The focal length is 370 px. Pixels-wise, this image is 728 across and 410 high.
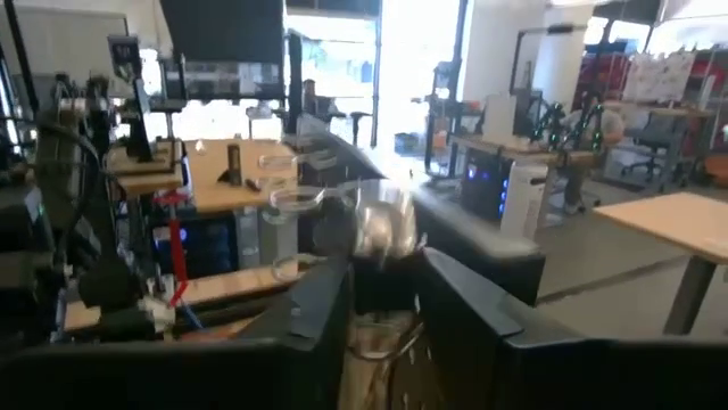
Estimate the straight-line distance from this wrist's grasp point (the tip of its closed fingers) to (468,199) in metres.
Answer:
3.777

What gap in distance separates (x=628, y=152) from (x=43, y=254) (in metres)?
5.457

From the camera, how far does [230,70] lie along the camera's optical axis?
13.690 feet

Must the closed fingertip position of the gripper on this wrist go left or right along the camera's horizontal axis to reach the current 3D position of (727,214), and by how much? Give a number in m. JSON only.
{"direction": "right", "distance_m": 1.551}

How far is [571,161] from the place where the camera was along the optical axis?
122.18 inches

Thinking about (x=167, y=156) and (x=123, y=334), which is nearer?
(x=123, y=334)

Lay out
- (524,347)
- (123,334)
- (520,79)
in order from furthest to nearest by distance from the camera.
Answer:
(520,79) → (123,334) → (524,347)

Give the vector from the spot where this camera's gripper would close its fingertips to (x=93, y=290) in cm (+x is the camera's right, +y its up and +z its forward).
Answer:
(-43.6, -12.4, 47.2)

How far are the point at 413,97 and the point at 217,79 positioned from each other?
2.389 m

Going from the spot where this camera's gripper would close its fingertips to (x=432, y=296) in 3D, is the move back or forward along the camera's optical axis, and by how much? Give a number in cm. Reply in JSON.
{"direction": "back", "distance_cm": 1.8}

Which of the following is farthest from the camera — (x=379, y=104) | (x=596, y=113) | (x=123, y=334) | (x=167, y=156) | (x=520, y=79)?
(x=379, y=104)

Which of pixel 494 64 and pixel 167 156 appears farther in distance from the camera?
pixel 494 64

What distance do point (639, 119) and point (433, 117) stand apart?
2.458 meters

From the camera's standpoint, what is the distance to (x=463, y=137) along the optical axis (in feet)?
11.816

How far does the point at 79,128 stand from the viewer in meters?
0.479

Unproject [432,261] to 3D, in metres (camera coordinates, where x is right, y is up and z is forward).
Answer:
(0.018, -0.015, 0.095)

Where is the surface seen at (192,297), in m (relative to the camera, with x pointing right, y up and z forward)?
(-0.348, -0.199, 0.757)

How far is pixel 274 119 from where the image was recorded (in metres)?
3.883

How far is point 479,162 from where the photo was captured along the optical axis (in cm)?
349.9

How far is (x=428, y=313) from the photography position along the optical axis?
9.5 cm

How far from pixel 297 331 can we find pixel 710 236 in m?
1.824

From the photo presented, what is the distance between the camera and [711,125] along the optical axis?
4.052 metres

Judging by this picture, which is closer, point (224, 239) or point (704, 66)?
point (224, 239)

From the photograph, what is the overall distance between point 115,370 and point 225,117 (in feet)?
14.016

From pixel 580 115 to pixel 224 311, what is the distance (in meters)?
3.451

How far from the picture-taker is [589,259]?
9.240 feet

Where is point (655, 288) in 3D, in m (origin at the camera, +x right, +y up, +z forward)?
(1.960, -0.584, 2.443)
